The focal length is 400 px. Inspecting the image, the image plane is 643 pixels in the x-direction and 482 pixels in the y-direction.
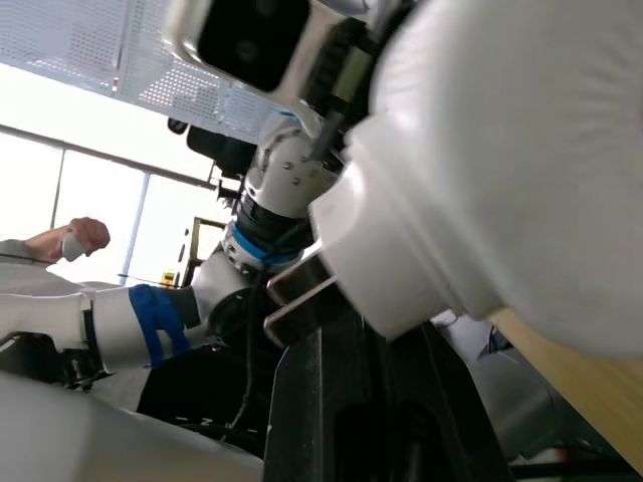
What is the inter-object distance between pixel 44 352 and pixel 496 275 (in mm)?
291

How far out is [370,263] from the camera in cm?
6.4

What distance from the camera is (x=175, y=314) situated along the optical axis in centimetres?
30.7

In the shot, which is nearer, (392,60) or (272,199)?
(392,60)

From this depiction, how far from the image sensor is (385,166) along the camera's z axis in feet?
0.207

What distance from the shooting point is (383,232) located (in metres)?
0.063

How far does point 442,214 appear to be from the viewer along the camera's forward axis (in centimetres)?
5.9

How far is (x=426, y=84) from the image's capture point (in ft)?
0.204

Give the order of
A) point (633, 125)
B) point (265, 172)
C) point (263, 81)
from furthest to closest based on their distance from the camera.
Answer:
point (265, 172) > point (263, 81) > point (633, 125)

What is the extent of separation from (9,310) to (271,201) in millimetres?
190

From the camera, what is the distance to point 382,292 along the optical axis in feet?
0.213

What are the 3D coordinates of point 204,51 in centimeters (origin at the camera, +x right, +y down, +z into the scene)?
(-4.0, -6.5, 13.3)

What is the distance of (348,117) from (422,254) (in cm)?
9.5

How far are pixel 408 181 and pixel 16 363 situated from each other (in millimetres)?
280

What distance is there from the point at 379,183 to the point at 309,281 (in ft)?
0.084

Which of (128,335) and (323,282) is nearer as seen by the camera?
(323,282)

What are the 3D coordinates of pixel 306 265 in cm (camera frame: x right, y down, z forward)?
(-0.3, 0.5, 7.7)

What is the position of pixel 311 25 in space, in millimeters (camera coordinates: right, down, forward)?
(-3, -80, 143)

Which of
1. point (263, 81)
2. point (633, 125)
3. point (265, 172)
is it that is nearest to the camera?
point (633, 125)

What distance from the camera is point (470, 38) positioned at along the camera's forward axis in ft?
0.188

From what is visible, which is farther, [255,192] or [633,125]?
[255,192]

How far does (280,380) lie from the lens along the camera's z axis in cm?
6.6
